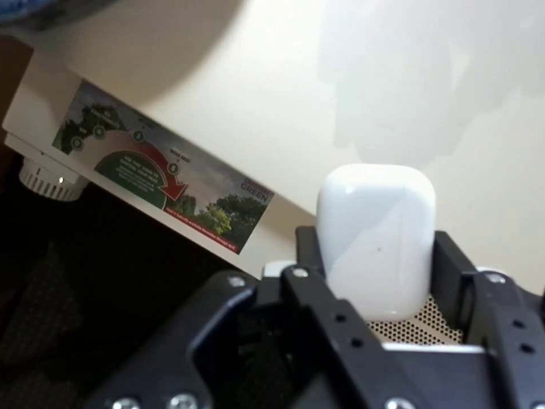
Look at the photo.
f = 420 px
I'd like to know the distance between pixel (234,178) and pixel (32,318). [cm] They're about 102.2 centimeters apart.
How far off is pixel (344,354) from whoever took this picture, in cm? I'd say 8.3 centimeters.
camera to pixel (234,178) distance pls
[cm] Approximately 38.7 centimeters.
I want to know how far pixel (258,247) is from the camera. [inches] 15.7 inches.
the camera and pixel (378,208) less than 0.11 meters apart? No
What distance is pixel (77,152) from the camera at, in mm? About 403 millimeters.
